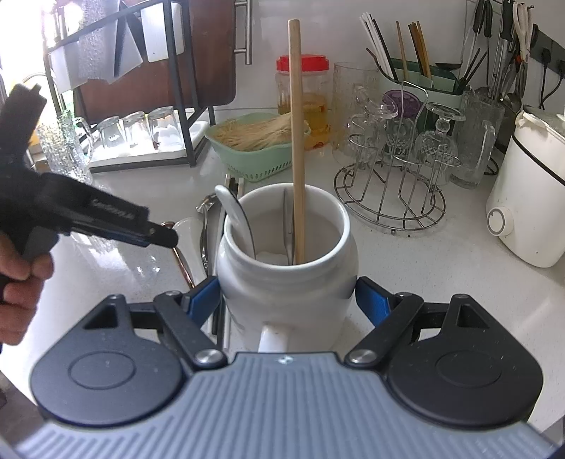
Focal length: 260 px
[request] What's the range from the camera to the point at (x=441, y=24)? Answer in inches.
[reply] That's 13.7 in.
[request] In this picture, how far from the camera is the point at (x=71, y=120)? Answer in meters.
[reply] I'd say 0.337 m.
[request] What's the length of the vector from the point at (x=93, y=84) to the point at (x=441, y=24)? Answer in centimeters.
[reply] Around 73.4 cm.
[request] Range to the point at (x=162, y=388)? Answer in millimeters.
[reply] That's 41 mm.
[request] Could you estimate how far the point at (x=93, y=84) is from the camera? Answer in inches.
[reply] Roughly 15.2 in from the viewpoint.
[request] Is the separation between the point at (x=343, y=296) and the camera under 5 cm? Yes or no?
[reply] No
